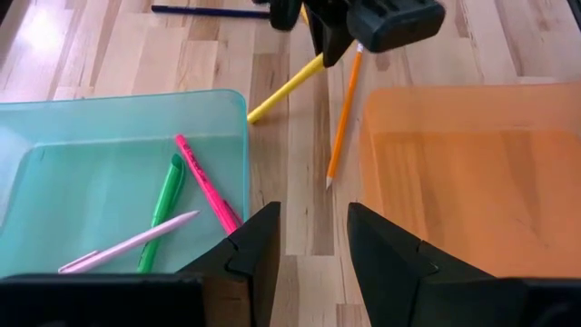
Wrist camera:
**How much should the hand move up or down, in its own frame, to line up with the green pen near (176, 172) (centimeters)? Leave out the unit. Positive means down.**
4.8

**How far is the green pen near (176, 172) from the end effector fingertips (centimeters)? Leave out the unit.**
21.7

